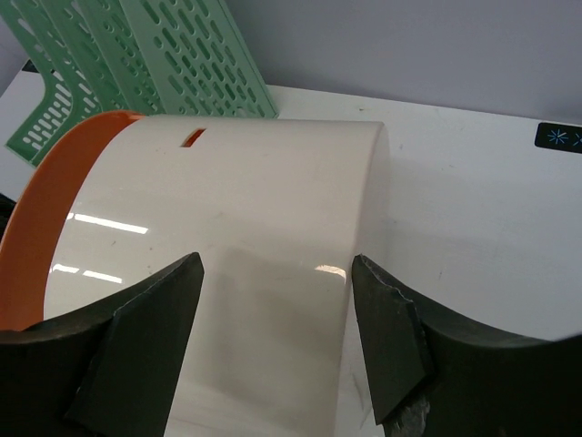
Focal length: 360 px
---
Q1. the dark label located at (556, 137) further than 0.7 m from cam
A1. No

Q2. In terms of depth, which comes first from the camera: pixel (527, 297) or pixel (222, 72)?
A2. Pixel (527, 297)

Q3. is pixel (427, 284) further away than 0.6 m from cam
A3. No

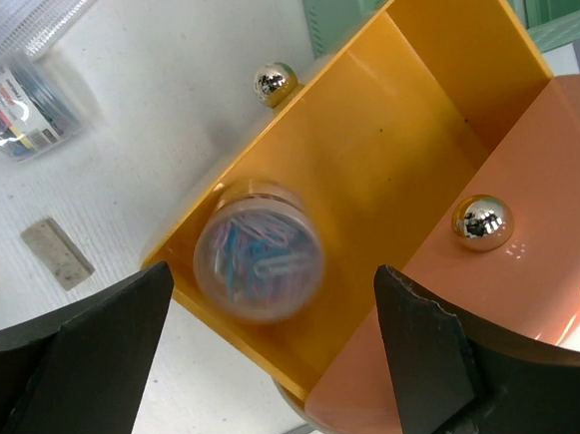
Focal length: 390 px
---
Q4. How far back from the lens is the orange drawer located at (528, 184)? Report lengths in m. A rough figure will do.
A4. Approximately 0.17 m

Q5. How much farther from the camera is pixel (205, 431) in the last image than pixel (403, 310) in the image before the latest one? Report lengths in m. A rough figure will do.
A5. 0.25 m

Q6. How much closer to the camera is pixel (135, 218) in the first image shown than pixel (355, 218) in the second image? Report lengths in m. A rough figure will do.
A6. 0.08 m

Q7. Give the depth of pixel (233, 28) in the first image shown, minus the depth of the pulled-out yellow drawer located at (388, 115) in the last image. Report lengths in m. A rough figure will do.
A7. 0.12 m

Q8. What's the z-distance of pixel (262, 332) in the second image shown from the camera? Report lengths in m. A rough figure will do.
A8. Approximately 0.21 m

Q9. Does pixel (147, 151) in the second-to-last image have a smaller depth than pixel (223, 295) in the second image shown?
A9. No

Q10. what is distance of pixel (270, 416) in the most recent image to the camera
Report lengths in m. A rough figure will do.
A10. Approximately 0.36 m

